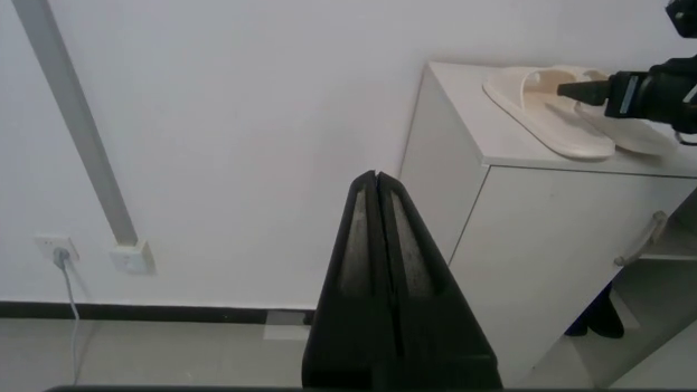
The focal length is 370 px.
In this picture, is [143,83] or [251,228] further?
[251,228]

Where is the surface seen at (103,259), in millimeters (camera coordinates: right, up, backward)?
(-538, -140, -793)

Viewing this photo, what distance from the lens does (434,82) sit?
19.34 inches

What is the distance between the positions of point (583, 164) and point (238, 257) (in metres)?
0.674

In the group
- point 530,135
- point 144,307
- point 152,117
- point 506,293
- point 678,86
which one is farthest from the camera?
point 144,307

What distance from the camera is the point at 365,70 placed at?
1.819 feet

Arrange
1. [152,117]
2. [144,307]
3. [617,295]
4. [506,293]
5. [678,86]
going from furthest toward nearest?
[144,307] → [617,295] → [152,117] → [506,293] → [678,86]

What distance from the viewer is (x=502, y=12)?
51.4cm

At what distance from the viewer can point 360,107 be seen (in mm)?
591

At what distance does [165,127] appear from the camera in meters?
0.597

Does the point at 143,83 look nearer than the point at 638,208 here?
No

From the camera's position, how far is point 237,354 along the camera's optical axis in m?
0.898

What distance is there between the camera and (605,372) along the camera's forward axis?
29.99 inches

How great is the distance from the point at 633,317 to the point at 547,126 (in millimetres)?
572

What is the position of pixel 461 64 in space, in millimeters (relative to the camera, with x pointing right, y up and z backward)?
(170, 199, -550)

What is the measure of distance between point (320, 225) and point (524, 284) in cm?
40.7

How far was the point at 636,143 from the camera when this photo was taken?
0.380 m

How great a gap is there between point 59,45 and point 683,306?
3.463 ft

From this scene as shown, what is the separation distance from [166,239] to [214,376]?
1.178 ft

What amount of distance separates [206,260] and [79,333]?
420 millimetres

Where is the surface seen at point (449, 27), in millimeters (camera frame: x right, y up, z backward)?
(144, 241, -523)

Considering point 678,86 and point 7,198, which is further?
point 7,198

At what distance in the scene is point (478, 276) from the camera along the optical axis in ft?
1.417
